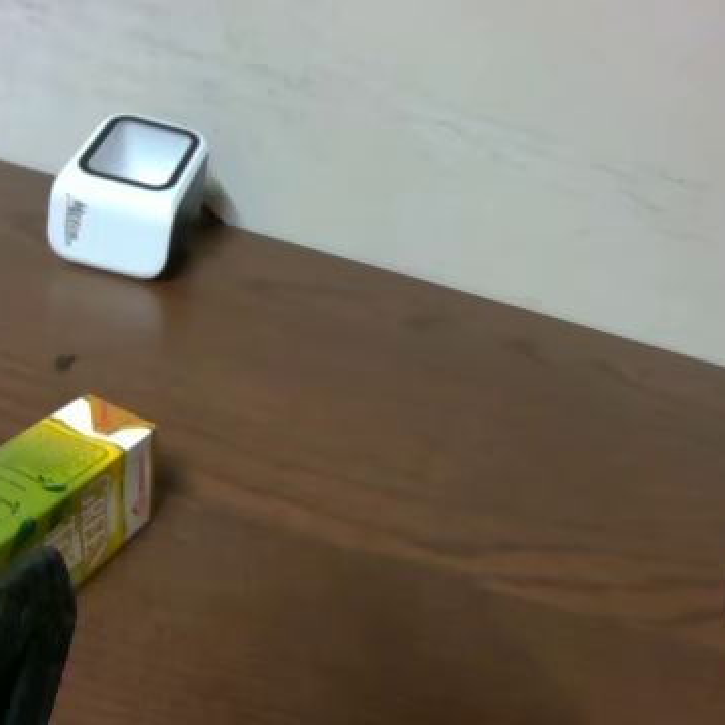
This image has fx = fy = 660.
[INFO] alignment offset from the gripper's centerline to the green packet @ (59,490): 11.9cm to the left, 6.8cm down.
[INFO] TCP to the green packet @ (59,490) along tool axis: 11.9cm.
